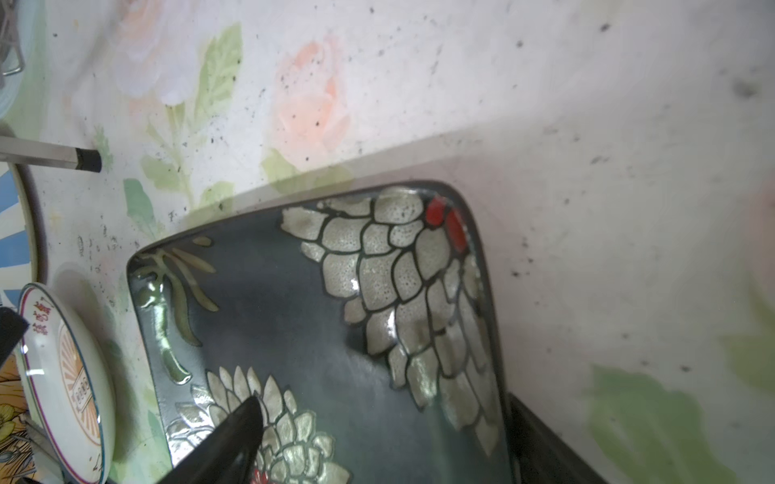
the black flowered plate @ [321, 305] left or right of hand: Left.
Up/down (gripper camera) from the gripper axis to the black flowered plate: Up.
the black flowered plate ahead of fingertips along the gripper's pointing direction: 2.8 centimeters.
